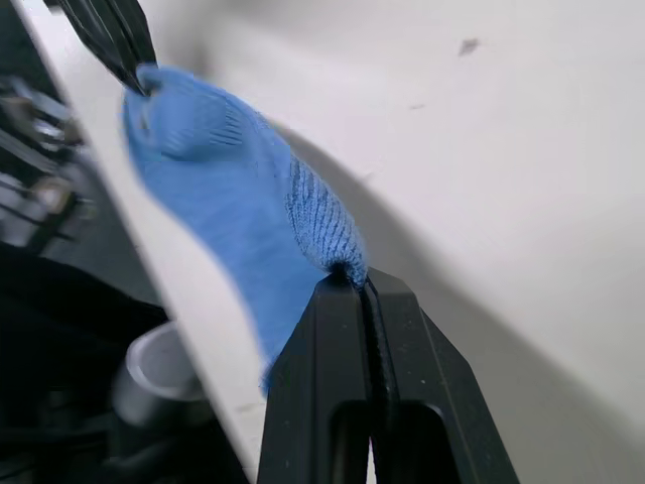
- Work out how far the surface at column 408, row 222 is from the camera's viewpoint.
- approx. 132 millimetres
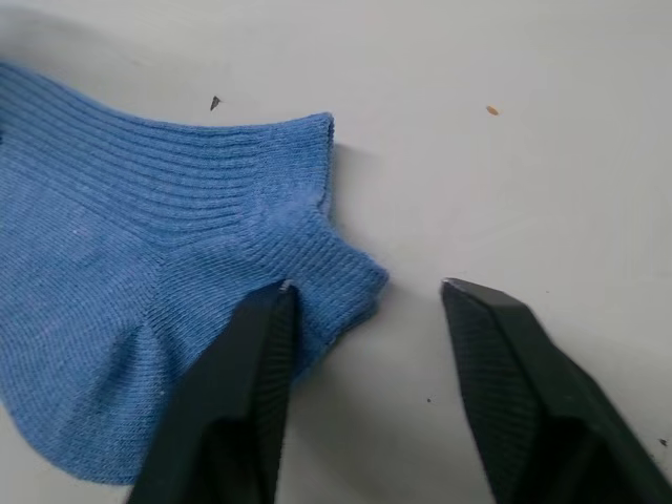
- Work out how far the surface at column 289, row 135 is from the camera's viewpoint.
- approx. 105 millimetres
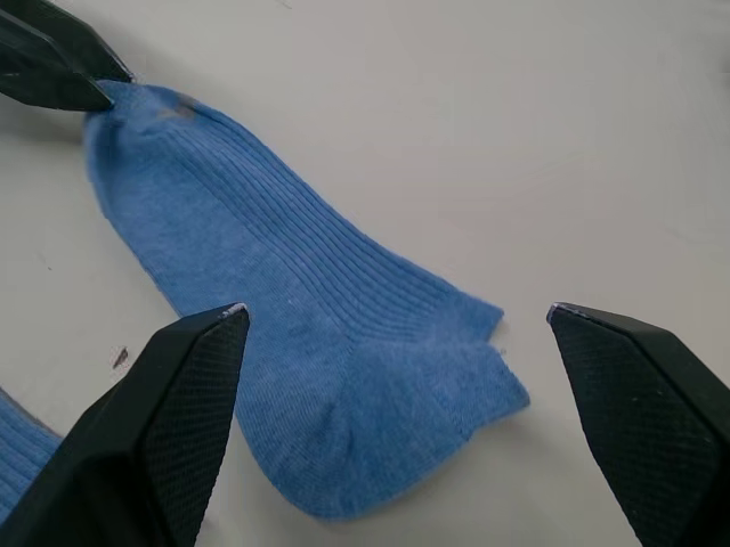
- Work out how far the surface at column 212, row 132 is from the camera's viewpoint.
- approx. 197 millimetres
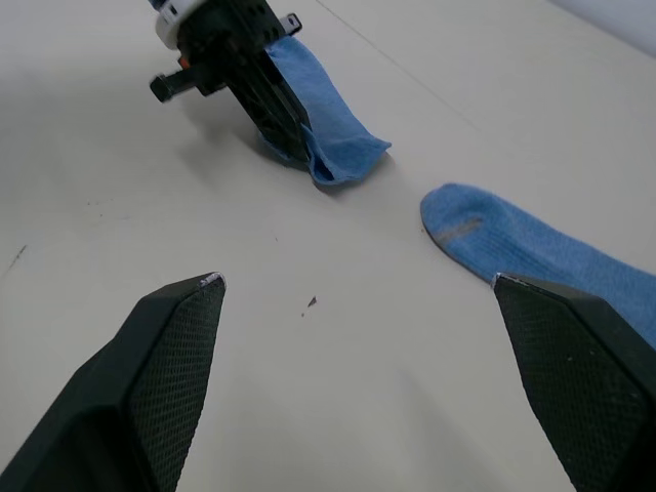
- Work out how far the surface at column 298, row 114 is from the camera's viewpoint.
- approx. 257 millimetres
